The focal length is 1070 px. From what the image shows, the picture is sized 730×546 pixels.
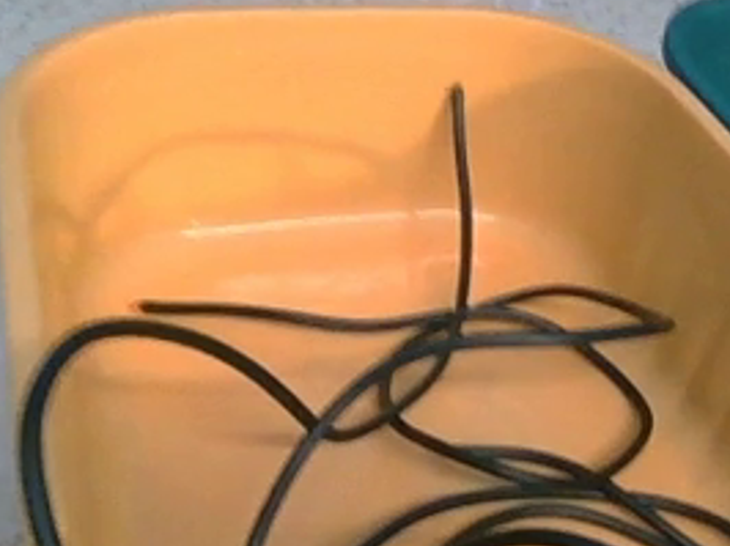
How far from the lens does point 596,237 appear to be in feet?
0.969

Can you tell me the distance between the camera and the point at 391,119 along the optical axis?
11.69 inches

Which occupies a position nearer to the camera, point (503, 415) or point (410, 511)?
point (410, 511)

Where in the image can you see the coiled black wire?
(495,536)

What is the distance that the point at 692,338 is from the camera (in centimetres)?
25.9

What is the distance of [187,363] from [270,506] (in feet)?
0.173

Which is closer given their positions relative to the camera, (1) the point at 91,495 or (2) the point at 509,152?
(1) the point at 91,495

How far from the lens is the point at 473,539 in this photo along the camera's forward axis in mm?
226

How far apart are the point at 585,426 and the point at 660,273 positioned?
4.6 cm

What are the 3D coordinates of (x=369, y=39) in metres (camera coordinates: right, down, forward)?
(0.002, -0.060, 0.283)

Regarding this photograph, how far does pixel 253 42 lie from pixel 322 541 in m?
0.126

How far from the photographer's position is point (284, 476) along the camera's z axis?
0.742 ft

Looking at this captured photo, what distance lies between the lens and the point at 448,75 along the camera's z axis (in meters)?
0.294

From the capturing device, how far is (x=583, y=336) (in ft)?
0.901

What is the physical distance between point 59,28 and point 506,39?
17.8 cm

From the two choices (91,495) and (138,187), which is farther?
(138,187)

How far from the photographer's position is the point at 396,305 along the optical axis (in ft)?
0.935

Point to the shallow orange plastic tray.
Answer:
(61,231)

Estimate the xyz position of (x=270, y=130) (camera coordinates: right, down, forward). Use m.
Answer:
(-0.024, -0.037, 0.288)
